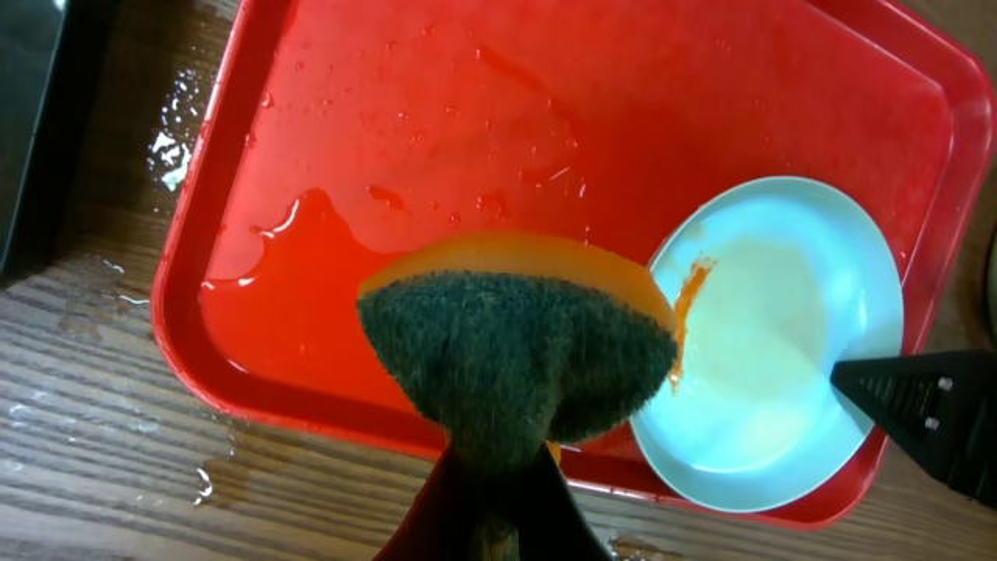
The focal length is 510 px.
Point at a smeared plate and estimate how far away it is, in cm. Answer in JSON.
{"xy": [779, 343], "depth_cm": 29.6}
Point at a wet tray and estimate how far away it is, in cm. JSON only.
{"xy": [466, 127], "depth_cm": 23.5}
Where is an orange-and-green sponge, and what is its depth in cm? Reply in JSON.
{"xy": [514, 351], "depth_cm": 7.4}
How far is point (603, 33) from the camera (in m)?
0.247
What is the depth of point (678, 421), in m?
0.283
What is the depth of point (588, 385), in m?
0.080
